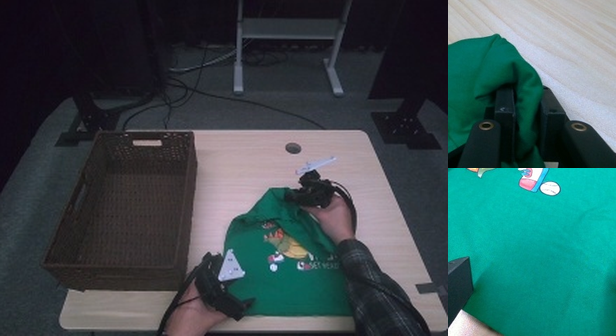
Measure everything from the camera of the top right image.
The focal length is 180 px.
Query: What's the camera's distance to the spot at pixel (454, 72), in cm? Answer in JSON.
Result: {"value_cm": 11.7}
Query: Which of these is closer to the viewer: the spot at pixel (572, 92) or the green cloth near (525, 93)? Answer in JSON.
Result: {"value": "green cloth near (525, 93)"}
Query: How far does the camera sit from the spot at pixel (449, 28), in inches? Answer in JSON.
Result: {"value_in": 6.2}
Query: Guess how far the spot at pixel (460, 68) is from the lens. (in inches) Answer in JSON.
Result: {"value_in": 4.7}
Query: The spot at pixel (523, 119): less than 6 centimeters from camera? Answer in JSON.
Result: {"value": false}
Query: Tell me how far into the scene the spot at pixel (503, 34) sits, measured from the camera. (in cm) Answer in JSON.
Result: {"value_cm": 15.7}
